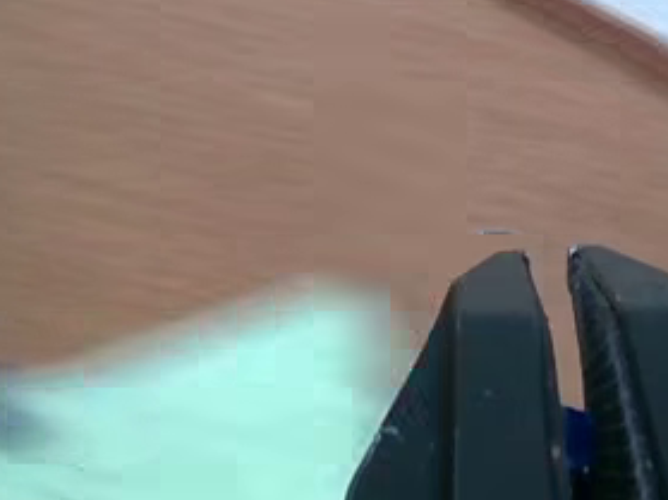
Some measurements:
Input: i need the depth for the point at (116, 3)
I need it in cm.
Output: 25.4 cm
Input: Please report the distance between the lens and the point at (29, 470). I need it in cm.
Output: 16.0 cm
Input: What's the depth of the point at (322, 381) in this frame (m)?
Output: 0.174 m
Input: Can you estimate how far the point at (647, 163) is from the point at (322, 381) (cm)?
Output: 10.1 cm
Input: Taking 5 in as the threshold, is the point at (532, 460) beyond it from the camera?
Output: No
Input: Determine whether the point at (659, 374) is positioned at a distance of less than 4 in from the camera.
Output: Yes
